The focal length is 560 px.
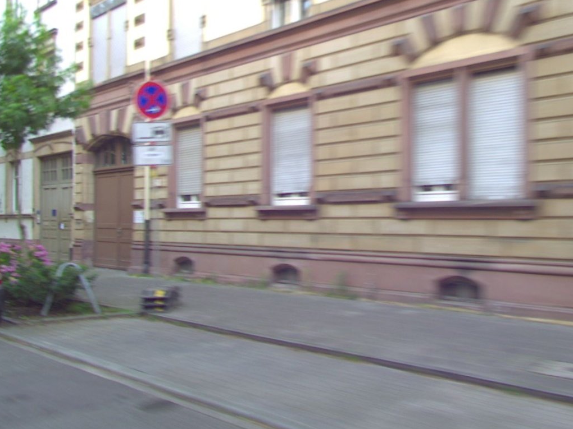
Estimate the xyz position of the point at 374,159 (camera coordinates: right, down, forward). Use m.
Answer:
(1.51, -0.91, 9.44)

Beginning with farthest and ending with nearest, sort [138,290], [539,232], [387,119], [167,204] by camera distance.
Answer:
[167,204]
[138,290]
[387,119]
[539,232]

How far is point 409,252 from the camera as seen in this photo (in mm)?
8970

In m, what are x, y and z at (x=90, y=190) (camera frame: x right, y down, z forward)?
(-5.71, -0.67, 16.72)

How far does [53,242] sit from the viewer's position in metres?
18.6

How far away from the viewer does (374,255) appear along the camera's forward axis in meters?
9.40

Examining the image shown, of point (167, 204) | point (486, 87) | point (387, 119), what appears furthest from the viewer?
point (167, 204)

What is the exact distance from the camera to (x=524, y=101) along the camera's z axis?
770 cm

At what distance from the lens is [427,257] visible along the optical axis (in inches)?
343

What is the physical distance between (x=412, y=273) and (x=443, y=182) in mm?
1502

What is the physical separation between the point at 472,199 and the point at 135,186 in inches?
362

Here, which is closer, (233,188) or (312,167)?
(312,167)

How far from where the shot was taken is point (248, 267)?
11598mm

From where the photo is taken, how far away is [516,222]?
25.4 feet

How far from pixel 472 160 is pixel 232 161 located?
17.8 ft

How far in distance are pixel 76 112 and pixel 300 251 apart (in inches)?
186

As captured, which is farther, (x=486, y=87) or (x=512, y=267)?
(x=486, y=87)

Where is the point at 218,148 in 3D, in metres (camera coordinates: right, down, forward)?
(-1.48, -1.40, 12.39)

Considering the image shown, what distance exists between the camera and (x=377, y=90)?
942 cm

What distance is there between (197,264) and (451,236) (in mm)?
6294

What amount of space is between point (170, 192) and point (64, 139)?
19.0ft

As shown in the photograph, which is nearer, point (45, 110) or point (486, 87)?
point (486, 87)

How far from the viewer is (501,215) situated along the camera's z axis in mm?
7888
